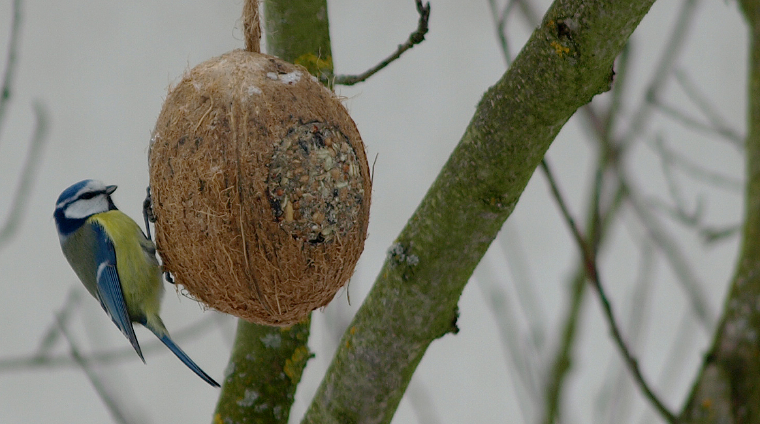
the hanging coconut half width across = 5 inches
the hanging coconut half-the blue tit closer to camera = the hanging coconut half
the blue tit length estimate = 5 inches
